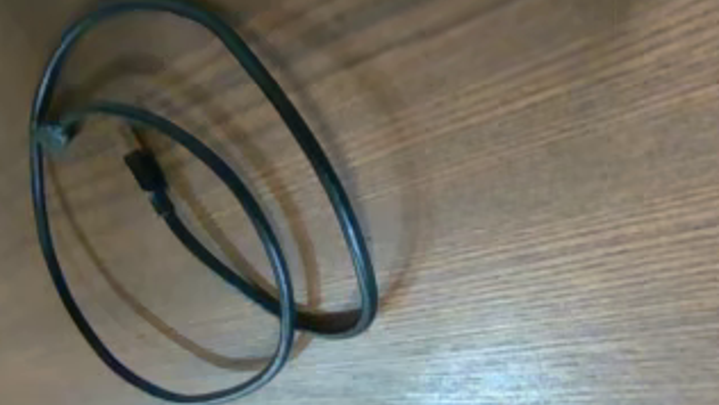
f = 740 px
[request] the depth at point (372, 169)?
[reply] The camera is 244 millimeters from point (372, 169).
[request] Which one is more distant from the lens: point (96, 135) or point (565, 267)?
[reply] Point (96, 135), it's more distant.
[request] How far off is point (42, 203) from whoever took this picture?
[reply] Looks like 385 millimeters.
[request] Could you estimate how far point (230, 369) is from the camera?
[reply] Looks like 345 millimeters.
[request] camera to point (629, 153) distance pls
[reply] The depth is 187 millimeters.
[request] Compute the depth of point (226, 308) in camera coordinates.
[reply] Point (226, 308) sits about 327 millimeters away.
